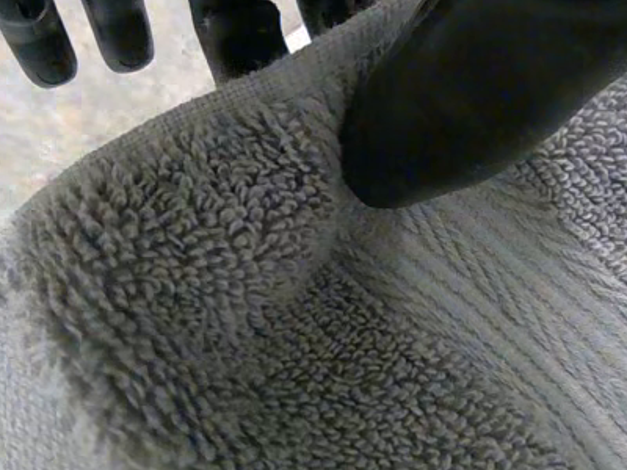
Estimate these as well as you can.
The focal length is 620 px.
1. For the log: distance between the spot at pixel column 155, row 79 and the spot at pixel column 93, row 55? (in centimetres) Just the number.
6.4
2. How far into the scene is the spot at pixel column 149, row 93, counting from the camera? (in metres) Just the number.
0.626
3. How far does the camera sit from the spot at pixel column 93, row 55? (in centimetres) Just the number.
59.0
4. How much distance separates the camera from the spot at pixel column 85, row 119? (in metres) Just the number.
0.607
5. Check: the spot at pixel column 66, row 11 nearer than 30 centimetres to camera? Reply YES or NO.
NO
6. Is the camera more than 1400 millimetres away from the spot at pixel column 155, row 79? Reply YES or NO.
NO
